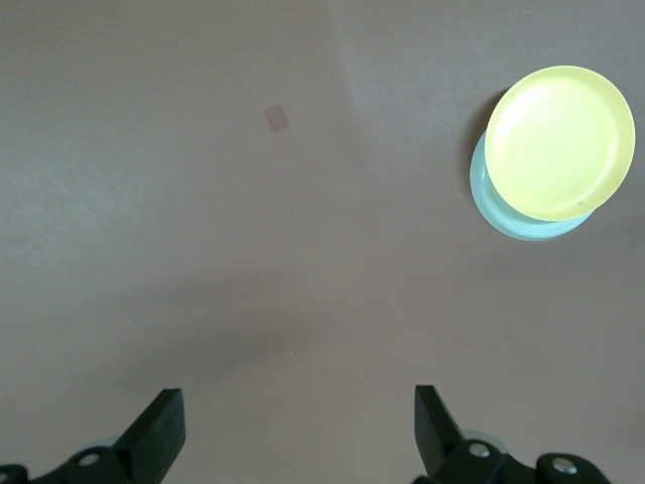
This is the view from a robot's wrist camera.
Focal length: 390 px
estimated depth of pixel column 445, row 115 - 498 millimeters
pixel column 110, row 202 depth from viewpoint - 512 millimeters
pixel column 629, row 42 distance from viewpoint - 486 millimeters
